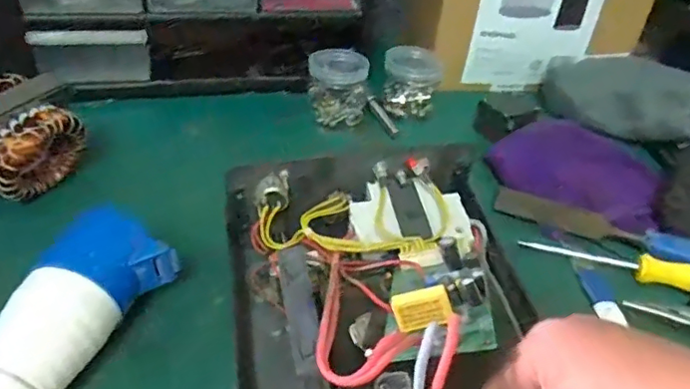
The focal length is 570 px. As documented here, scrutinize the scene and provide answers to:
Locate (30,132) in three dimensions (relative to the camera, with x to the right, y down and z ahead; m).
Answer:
(-0.240, -0.048, 0.432)

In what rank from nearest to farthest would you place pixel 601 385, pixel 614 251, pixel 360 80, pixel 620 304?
1. pixel 601 385
2. pixel 620 304
3. pixel 614 251
4. pixel 360 80

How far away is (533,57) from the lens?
2.276 feet

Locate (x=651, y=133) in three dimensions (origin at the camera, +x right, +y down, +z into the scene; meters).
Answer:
(0.341, -0.068, 0.630)

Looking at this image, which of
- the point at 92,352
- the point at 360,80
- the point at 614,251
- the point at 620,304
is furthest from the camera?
the point at 360,80

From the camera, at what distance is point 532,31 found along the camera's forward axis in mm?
674

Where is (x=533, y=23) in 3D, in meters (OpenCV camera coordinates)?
(0.223, -0.202, 0.668)

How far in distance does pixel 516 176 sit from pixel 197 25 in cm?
37.0

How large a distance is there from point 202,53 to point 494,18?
0.337m

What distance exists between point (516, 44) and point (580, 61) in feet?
0.291

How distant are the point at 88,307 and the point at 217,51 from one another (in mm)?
372

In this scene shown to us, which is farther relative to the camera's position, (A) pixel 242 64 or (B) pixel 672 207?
(A) pixel 242 64

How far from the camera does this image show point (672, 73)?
683 millimetres

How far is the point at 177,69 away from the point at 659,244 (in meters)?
0.507

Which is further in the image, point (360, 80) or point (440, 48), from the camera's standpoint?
point (440, 48)

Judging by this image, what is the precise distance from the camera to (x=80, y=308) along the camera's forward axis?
1.074 ft

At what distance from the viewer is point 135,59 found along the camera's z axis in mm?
607

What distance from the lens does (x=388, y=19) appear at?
2.646ft

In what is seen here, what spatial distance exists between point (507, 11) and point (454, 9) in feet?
0.199

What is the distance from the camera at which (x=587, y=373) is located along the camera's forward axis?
228 millimetres

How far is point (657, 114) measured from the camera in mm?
645

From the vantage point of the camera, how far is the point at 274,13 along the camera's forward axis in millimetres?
619

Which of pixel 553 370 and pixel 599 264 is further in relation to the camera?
pixel 599 264
